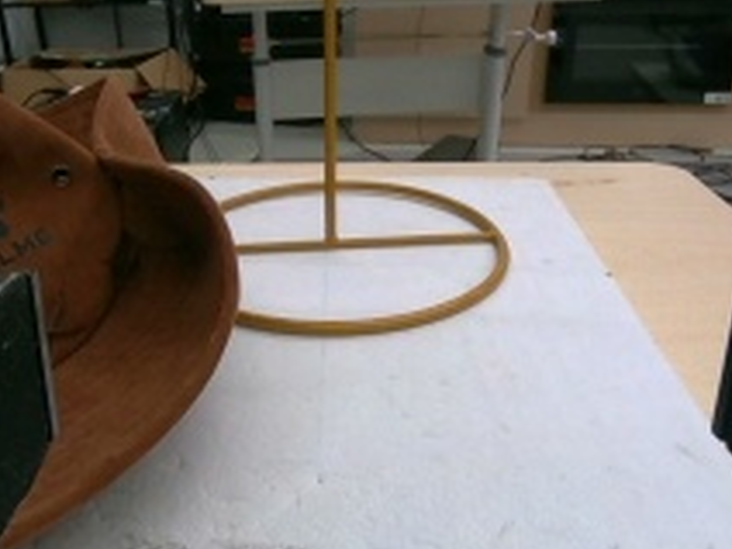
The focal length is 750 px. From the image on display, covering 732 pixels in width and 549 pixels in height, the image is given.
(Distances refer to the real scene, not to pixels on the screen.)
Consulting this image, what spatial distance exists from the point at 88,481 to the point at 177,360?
0.060 m

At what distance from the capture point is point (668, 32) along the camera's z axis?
7.812 feet

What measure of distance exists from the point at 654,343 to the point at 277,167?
26.7 cm

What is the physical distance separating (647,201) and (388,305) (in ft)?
0.673

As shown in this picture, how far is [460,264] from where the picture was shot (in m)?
0.344

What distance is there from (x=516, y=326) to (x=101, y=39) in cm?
296.9

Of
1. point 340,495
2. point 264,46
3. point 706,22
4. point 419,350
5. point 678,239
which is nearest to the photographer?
point 340,495

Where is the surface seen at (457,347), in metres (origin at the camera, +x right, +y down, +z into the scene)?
(0.033, 0.027, 0.281)

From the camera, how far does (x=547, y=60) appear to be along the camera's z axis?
244.6 centimetres

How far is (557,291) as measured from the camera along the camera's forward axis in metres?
0.322

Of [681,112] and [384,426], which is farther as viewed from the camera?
[681,112]

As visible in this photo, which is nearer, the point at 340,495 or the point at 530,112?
the point at 340,495

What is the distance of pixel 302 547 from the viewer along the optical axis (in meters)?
0.192

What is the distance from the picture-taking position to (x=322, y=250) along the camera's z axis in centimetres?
35.9

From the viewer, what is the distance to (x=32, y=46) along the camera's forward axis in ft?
9.524

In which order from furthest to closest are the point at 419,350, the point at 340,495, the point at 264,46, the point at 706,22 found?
the point at 706,22, the point at 264,46, the point at 419,350, the point at 340,495

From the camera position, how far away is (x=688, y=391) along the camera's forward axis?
0.841 feet

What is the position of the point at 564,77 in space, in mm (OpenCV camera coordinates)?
(631, -633, 2466)

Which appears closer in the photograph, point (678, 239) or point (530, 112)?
point (678, 239)

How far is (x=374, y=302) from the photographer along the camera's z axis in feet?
1.026

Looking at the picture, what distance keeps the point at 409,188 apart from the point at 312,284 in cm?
12.1

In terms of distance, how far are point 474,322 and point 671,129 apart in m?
2.376

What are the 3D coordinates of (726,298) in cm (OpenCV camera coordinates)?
(15.3, 1.0, 33.3)
